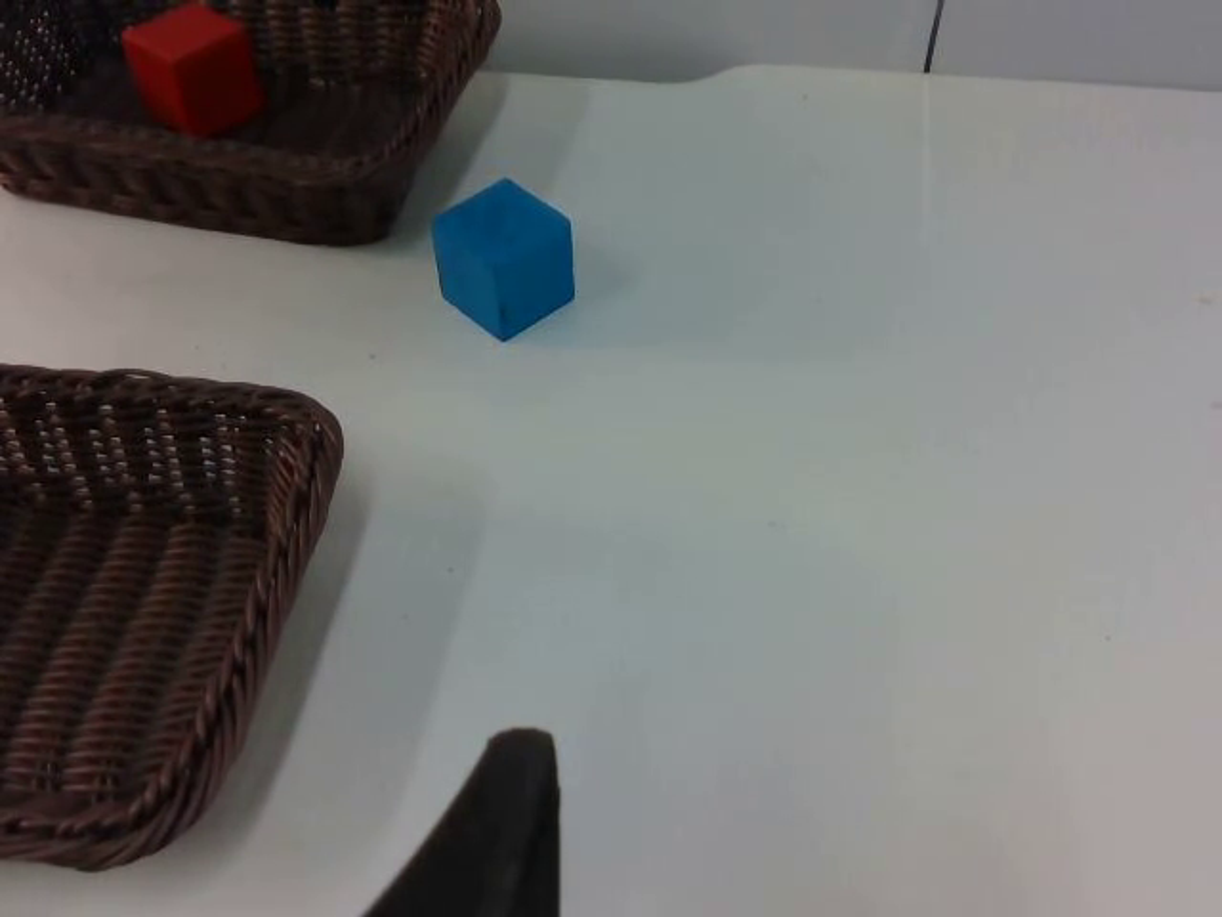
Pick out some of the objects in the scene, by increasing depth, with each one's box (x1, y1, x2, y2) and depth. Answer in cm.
- brown wicker basket: [0, 367, 342, 869]; 48.3 cm
- blue cube: [432, 180, 575, 340]; 54.0 cm
- red cube: [122, 4, 263, 136]; 62.4 cm
- brown wicker basket: [0, 0, 500, 245]; 69.3 cm

